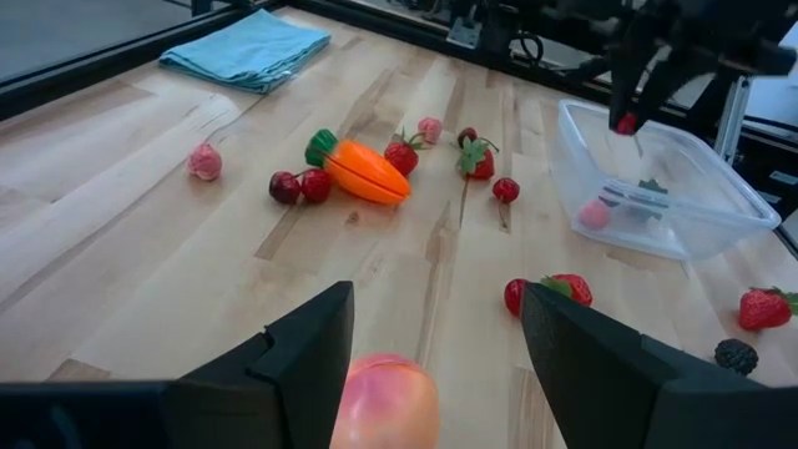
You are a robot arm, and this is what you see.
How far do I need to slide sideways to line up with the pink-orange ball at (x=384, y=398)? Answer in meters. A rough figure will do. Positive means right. -0.02
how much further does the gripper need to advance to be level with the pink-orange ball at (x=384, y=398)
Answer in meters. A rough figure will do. 0.05
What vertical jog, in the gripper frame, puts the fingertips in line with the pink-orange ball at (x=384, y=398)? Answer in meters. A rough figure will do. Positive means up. -0.08
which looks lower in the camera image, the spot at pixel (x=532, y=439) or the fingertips the spot at pixel (x=532, y=439)
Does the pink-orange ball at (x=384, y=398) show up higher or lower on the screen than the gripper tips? lower
